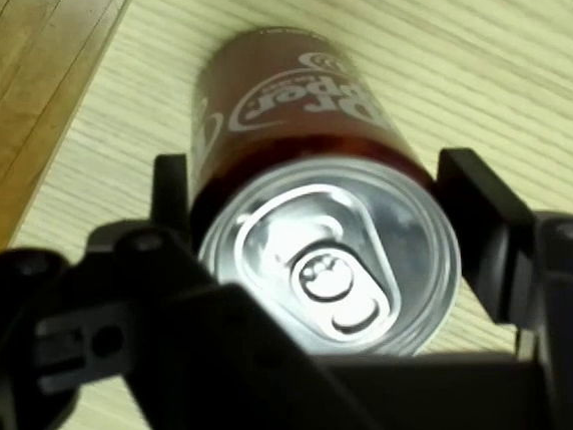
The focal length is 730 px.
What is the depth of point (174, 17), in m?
0.237
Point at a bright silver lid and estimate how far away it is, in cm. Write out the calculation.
Position in the image: (332, 236)
Edge pixels: (253, 179), (438, 328)
Size in the image = √((438 − 253)² + (328 − 179)²) = 238 px
Physical size ≈ 5.1 cm
Distance = focal length × physical size / size in the image = 730 × 5.1 / 238 = 15.6 cm
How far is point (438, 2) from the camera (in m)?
0.233
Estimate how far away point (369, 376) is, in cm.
9.2
